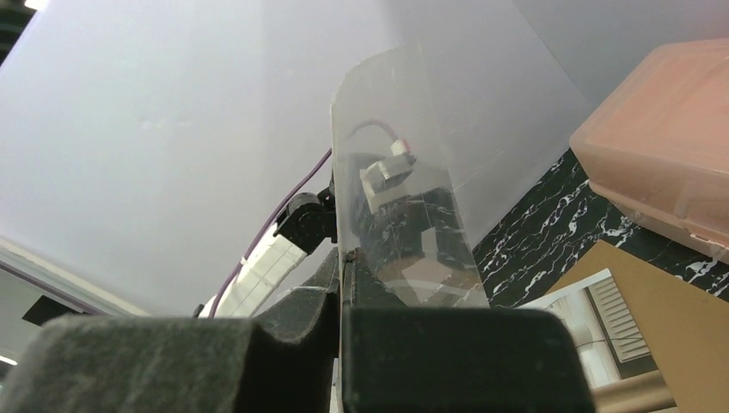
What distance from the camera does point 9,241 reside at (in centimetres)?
73.8

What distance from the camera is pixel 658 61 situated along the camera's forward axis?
50.7 centimetres

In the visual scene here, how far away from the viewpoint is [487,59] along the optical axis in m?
0.777

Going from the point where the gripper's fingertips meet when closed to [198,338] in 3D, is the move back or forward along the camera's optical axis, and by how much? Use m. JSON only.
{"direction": "back", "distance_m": 0.117}

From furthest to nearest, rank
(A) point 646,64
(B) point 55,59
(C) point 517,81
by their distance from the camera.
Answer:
(C) point 517,81 > (B) point 55,59 > (A) point 646,64

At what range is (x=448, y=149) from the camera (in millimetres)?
824

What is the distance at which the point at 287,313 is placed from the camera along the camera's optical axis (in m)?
0.080

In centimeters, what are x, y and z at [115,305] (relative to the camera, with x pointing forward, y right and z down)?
(80.1, -54.2, 20.6)

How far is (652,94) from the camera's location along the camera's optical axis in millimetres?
481

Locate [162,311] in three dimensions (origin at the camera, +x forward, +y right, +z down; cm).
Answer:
(84.0, -45.9, 23.1)

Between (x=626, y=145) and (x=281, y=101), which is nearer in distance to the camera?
(x=626, y=145)

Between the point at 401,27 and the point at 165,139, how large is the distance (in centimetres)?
51.2

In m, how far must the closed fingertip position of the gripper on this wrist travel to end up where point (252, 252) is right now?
0.402

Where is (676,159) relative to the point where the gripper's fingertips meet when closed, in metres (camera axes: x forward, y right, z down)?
(0.252, 0.346, -0.073)

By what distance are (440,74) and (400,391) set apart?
0.810 m

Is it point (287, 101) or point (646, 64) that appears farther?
point (287, 101)

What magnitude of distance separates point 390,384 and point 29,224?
0.973 meters

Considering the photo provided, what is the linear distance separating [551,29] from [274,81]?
560 mm

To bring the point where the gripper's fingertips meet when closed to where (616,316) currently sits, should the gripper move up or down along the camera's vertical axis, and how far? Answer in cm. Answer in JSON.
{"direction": "down", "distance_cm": 13.9}

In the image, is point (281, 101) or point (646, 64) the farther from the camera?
point (281, 101)

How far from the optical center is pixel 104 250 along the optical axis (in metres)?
0.774

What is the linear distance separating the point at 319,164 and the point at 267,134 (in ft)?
0.392

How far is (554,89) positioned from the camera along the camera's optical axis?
82.7cm

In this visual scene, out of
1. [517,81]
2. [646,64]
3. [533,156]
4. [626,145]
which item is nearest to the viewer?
[626,145]

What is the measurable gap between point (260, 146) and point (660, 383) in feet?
2.425

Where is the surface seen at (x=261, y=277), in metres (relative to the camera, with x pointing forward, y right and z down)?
(0.504, -0.140, 0.091)

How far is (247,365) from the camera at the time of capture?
33mm
